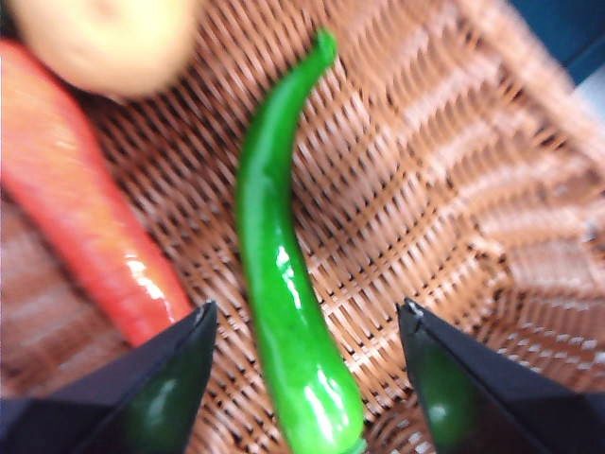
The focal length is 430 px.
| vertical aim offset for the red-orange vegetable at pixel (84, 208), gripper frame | 0.026 m up |
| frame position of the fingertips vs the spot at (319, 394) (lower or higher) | higher |
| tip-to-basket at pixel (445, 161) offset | 0.055 m to the right / 0.036 m up / 0.056 m forward |
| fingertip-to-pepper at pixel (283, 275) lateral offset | 0.009 m to the left |
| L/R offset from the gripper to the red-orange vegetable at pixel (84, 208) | 0.076 m to the left |
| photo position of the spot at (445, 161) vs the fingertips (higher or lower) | higher |
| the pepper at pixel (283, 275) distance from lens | 0.151 m |
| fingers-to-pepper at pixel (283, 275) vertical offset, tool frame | 0.003 m up |
